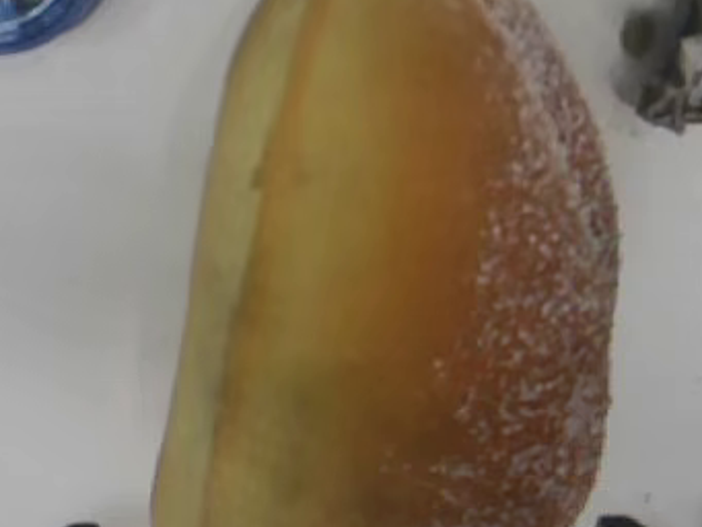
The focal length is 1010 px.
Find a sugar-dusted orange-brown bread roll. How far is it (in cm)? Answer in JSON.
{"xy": [383, 443], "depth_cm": 12.6}
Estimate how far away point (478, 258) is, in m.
0.12
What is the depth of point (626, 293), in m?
0.18
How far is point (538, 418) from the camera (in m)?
0.12
